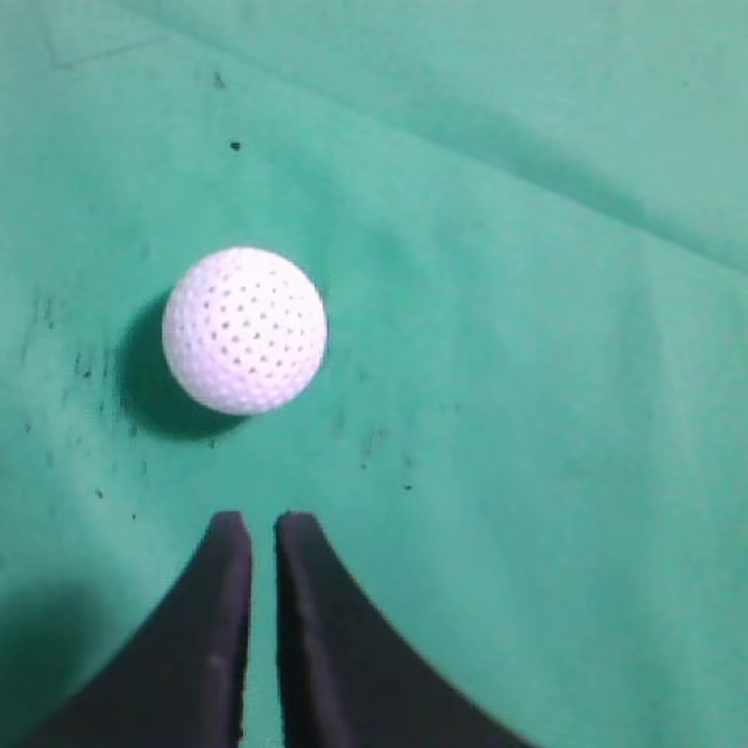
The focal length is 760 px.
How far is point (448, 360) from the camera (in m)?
0.212
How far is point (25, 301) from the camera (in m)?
0.208
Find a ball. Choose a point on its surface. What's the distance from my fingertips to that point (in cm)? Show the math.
Where the fingertips would meet: at (256, 506), depth ≈ 12.1 cm
Ball: at (245, 331), depth ≈ 17.5 cm
Ahead = object depth - fingertip depth = 17.5 - 12.1 = 5.4 cm
Right of the fingertips ≈ -0.3 cm
Down from the fingertips ≈ -2.9 cm
Distance = √(ahead² + right² + down²) = √(5.4² + (-0.3)² + (-2.9)²) = 6.1 cm
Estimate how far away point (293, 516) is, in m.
0.112
